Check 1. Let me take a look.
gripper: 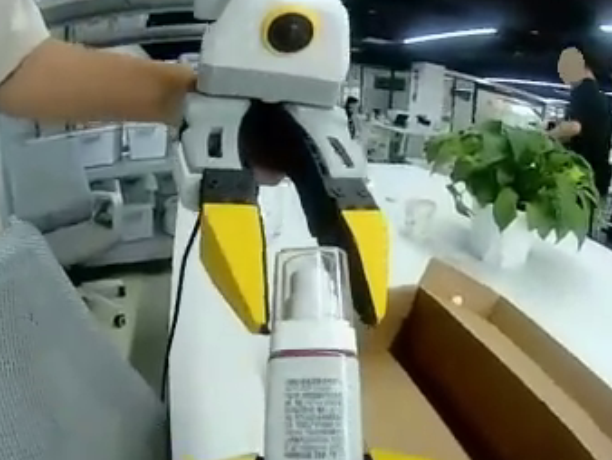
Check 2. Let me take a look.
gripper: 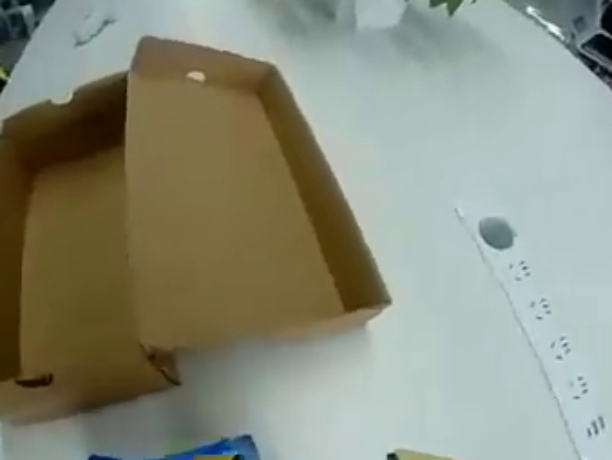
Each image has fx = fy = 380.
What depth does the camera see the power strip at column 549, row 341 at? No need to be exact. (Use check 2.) Seen from the camera, the power strip at column 549, row 341 lies at a depth of 283mm.
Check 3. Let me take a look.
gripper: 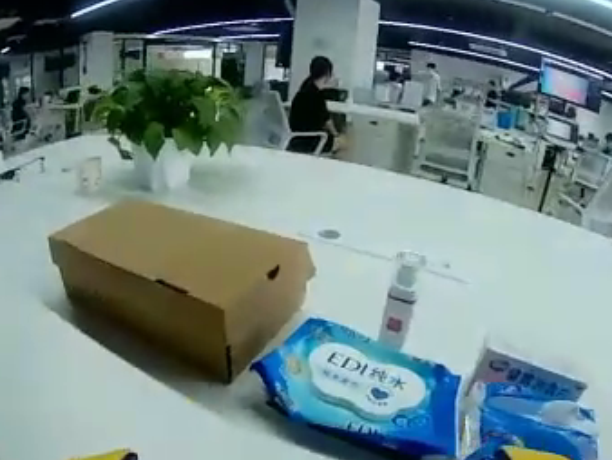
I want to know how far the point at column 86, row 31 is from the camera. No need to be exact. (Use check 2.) Seen from the camera, the point at column 86, row 31 lies at a depth of 570mm.
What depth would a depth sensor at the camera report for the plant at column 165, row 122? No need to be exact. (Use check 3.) The plant at column 165, row 122 appears at a camera distance of 775mm.
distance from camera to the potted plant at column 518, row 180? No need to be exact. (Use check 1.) From where the picture was taken, the potted plant at column 518, row 180 is about 626mm away.
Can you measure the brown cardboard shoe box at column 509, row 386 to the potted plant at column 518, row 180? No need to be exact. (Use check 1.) Measured point to point, the brown cardboard shoe box at column 509, row 386 and the potted plant at column 518, row 180 are 474mm apart.
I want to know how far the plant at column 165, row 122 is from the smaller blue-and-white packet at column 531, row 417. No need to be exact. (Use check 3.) A straight line from the plant at column 165, row 122 to the smaller blue-and-white packet at column 531, row 417 would be 819mm long.
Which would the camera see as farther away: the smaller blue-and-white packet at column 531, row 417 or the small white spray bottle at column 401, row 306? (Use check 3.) Looking at the smaller blue-and-white packet at column 531, row 417 and the small white spray bottle at column 401, row 306, the one further back is the small white spray bottle.
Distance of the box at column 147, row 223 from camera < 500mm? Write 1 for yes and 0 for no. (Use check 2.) 1
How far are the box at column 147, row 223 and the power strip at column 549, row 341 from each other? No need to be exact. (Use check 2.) A straight line from the box at column 147, row 223 to the power strip at column 549, row 341 would be 342mm long.
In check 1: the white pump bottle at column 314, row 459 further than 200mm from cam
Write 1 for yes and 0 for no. 0
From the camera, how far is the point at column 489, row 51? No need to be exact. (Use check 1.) The estimated depth of the point at column 489, row 51 from the camera is 5101mm.
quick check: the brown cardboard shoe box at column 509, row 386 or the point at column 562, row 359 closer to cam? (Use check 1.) Looking at the brown cardboard shoe box at column 509, row 386 and the point at column 562, row 359, the camera sits closer to the brown cardboard shoe box at column 509, row 386.
